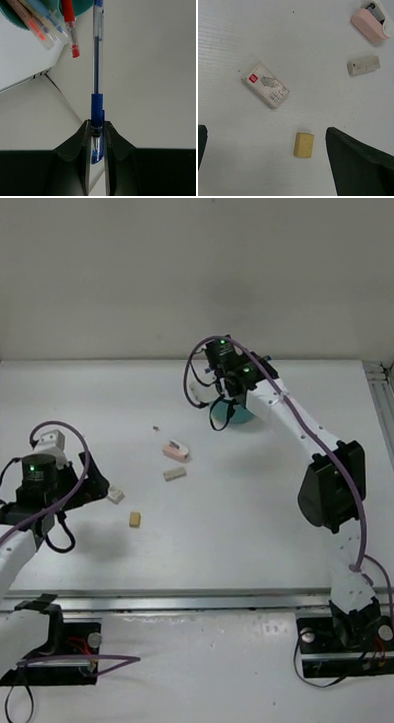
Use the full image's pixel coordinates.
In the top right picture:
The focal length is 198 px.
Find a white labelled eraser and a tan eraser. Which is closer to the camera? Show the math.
White labelled eraser: pixel (265, 84), depth ≈ 23.9 cm
Tan eraser: pixel (303, 145), depth ≈ 26.4 cm
Compare the depths: 23.9 < 26.4
Closer to the camera: white labelled eraser
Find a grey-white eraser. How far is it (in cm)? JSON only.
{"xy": [363, 65], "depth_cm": 29.5}
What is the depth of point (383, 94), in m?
0.324
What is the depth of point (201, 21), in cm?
22.6
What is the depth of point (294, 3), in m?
0.266
